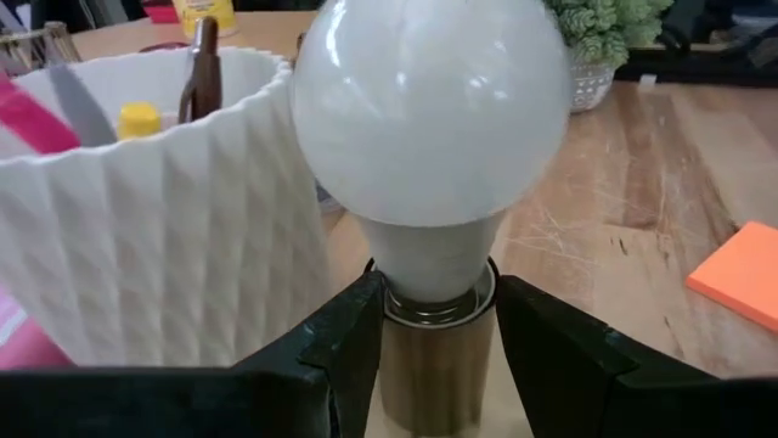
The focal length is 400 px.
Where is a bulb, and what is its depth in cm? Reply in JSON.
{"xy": [430, 93], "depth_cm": 6.1}
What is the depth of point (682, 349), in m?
0.176
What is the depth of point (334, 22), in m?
0.068
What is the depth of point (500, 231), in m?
0.248
